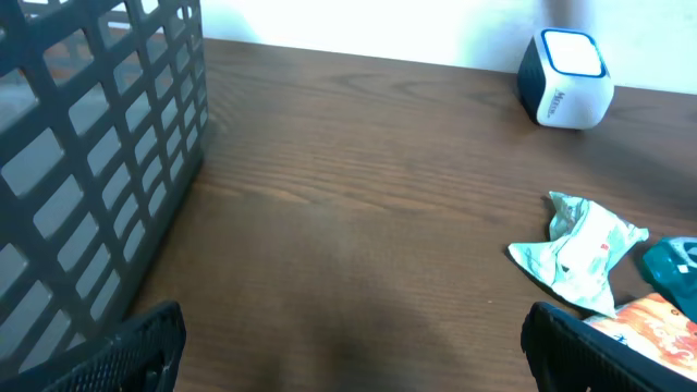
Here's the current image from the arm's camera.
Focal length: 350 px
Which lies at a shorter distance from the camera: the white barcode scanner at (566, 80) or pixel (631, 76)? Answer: Pretty sure it's the white barcode scanner at (566, 80).
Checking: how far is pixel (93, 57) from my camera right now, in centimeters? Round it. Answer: Estimated at 16 cm.
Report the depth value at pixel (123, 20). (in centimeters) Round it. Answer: Maybe 20 cm.
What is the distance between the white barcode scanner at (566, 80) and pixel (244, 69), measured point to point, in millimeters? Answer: About 411 mm apart.
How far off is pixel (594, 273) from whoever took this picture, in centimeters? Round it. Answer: The depth is 26 cm.
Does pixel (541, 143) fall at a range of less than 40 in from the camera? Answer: Yes.
